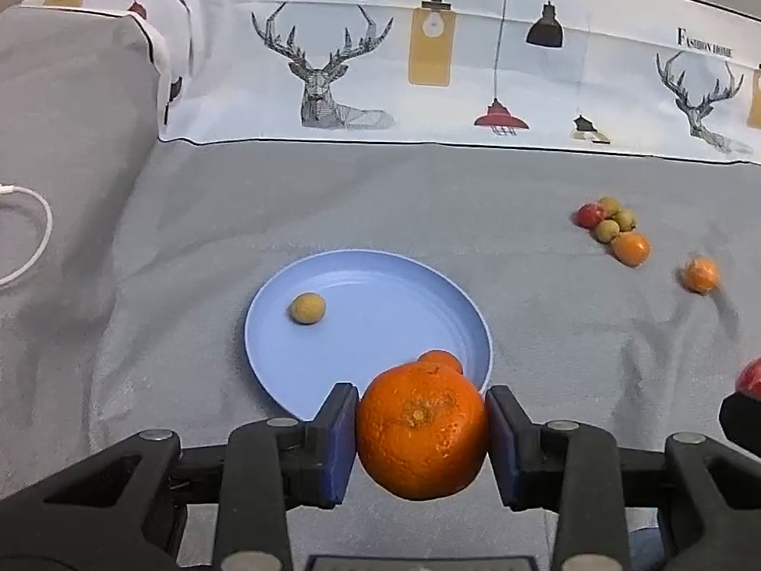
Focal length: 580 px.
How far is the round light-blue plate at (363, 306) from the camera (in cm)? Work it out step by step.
Actual size ≈ 19.8 cm
Edges: (245, 347), (476, 306)
Size in the image = √((476 − 245)² + (347 − 306)²) = 235 px
Depth = focal length × actual size / size in the image = 580 × 19.8 / 235 = 48.9 cm
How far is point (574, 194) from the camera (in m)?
0.696
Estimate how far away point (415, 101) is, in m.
0.781
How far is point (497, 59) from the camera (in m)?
0.796
